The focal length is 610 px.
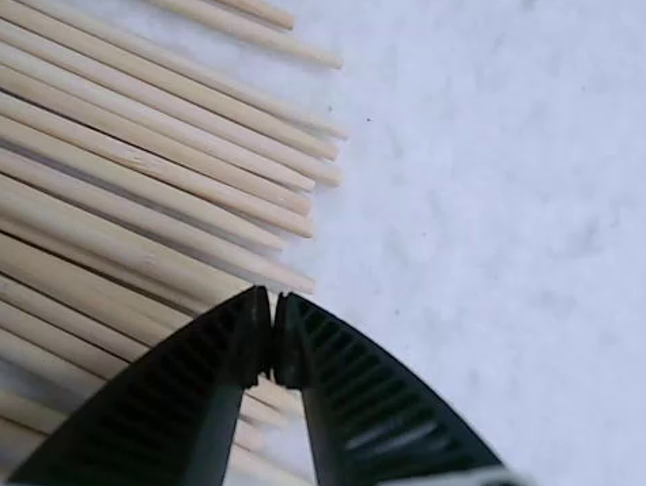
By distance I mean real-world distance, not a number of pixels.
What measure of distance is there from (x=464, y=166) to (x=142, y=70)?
0.11m

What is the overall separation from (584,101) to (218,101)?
5.51 inches

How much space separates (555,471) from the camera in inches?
8.02

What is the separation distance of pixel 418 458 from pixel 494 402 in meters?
0.12

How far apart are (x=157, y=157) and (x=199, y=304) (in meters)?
0.05

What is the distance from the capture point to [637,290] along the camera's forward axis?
0.23 metres

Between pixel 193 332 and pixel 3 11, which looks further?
pixel 3 11

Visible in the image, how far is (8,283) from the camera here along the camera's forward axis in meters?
0.17

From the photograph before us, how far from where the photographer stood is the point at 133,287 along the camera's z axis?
7.13 inches

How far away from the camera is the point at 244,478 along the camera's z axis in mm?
183

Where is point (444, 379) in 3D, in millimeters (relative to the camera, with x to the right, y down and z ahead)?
(39, 44, 200)

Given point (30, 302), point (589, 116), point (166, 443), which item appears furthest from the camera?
point (589, 116)

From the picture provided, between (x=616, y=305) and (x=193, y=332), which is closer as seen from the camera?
(x=193, y=332)

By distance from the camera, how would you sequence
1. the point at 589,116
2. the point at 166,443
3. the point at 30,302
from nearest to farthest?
the point at 166,443 < the point at 30,302 < the point at 589,116

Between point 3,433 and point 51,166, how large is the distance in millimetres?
76

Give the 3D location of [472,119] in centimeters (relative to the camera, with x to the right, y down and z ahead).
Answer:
(5.4, -4.4, 22.0)

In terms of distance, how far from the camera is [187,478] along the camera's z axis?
8.3 cm

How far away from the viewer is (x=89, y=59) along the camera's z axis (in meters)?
0.19

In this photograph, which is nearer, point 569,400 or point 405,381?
point 405,381

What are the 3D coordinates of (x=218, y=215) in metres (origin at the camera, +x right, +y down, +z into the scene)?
(-0.032, -0.008, 0.187)

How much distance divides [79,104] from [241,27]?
5.7 centimetres

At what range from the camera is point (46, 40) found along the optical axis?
0.609ft

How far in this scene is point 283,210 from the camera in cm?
19.2
